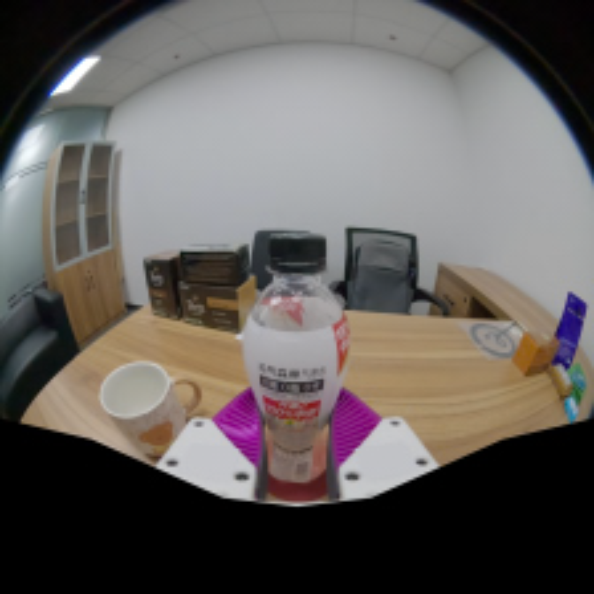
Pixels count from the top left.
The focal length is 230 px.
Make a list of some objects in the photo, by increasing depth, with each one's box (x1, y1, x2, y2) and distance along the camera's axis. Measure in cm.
- white mug: [101, 361, 202, 456]; 21.4 cm
- brown cardboard box: [180, 244, 249, 286]; 42.5 cm
- brown cardboard box: [178, 276, 257, 334]; 44.3 cm
- brown cardboard box: [143, 252, 180, 318]; 45.1 cm
- wooden cabinet: [430, 265, 506, 318]; 87.5 cm
- black office chair: [329, 228, 448, 316]; 109.7 cm
- black office chair: [252, 231, 308, 292]; 140.9 cm

